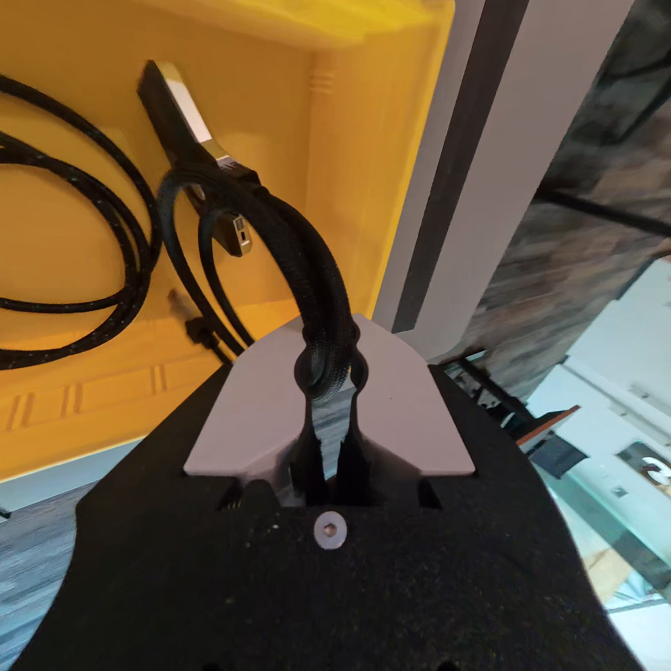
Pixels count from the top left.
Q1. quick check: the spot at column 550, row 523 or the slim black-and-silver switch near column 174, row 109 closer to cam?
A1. The spot at column 550, row 523

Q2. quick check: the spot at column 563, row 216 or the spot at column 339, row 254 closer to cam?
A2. The spot at column 339, row 254

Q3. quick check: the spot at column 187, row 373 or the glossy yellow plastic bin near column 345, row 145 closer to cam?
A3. The glossy yellow plastic bin near column 345, row 145

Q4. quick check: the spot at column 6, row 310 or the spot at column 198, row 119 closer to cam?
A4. The spot at column 198, row 119

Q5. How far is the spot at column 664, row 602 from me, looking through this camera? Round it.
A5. 320 centimetres

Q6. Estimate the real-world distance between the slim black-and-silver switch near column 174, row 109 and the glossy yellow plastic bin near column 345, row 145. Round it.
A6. 9 centimetres

